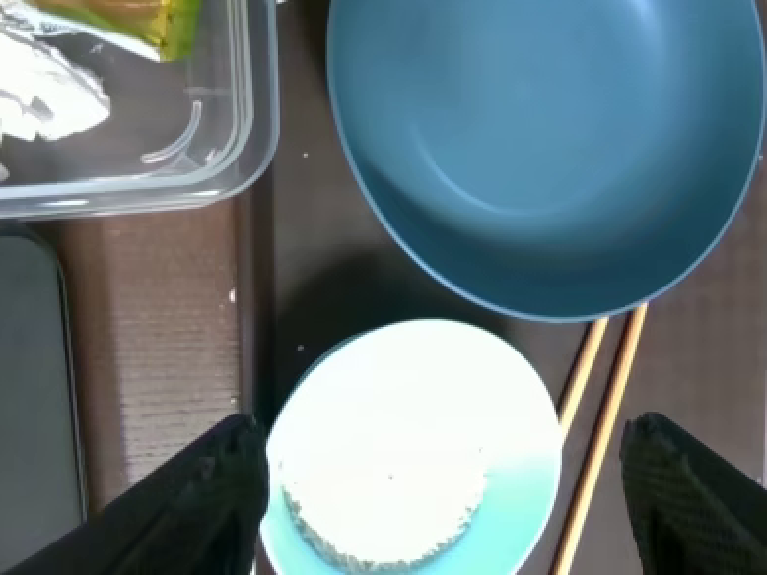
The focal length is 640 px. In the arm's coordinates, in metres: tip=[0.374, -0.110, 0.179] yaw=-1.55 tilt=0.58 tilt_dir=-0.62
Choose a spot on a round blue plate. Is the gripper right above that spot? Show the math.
Round blue plate: at (547, 75)
Going straight down, the gripper lands at: (276, 301)
Gap right in the picture ~ 0.123 m
Gap up in the picture ~ 0.104 m
Picture right, in the arm's axes = (cos(yaw), sin(yaw)) = (cos(-1.55), sin(-1.55)) = (0.021, -1.000)
Picture up, in the arm's axes = (-sin(yaw), cos(yaw)) = (1.000, 0.021)
Move = gap right * picture right + gap up * picture up = 0.123 * (0.021, -1.000) + 0.104 * (1.000, 0.021) = (0.107, -0.121) m
Goal = tip + move = (0.374, -0.110) + (0.107, -0.121) = (0.481, -0.231) m
Distance to move = sqrt(0.107**2 + (-0.121)**2) = 0.162 m
Lined up (within 0.02 m)? 0.162 >= 0.02, so no
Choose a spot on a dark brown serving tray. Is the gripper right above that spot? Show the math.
Dark brown serving tray: at (332, 282)
Going straight down, the gripper lands at: (276, 301)
Gap right in the picture ~ 0.023 m
Gap up in the picture ~ 0.008 m
Picture right, in the arm's axes = (cos(yaw), sin(yaw)) = (cos(-1.55), sin(-1.55)) = (0.021, -1.000)
Picture up, in the arm's axes = (-sin(yaw), cos(yaw)) = (1.000, 0.021)
Move = gap right * picture right + gap up * picture up = 0.023 * (0.021, -1.000) + 0.008 * (1.000, 0.021) = (0.008, -0.023) m
Goal = tip + move = (0.374, -0.110) + (0.008, -0.023) = (0.382, -0.133) m
Distance to move = sqrt(0.008**2 + (-0.023)**2) = 0.024 m
Lined up (within 0.02 m)? 0.024 >= 0.02, so no
